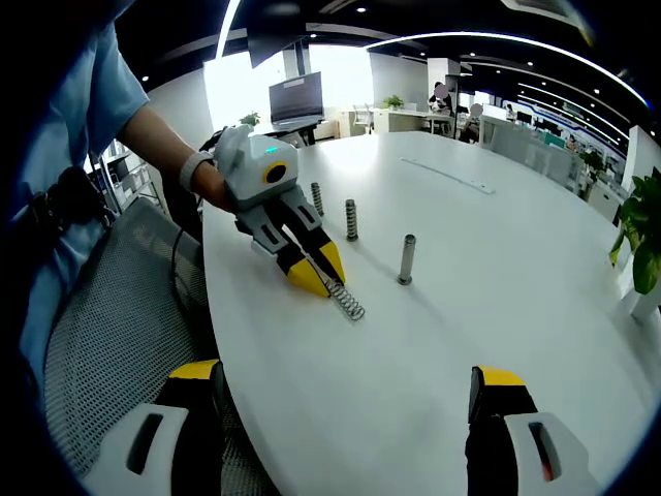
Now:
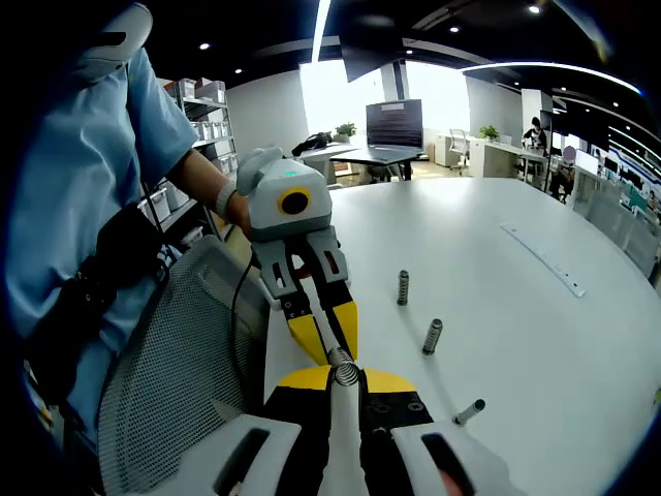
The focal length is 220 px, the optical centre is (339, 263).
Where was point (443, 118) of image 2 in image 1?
[347, 95]
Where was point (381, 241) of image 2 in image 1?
hidden
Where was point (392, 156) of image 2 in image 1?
[296, 126]
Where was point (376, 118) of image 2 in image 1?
[279, 96]
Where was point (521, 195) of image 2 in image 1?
[427, 141]
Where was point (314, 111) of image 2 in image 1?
[218, 107]
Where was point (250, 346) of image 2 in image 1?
[192, 291]
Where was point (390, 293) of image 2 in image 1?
hidden
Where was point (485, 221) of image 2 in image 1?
[388, 159]
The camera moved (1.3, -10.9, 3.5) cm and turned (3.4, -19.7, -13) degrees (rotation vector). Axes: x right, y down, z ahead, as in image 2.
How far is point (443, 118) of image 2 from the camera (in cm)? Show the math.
Same point in image 1: (347, 95)
Lens distortion: too large to triangulate
Depth ≈ 343.4 cm
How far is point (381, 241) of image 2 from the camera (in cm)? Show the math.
Same point in image 1: hidden, so can't triangulate
Depth ≈ 46.9 cm
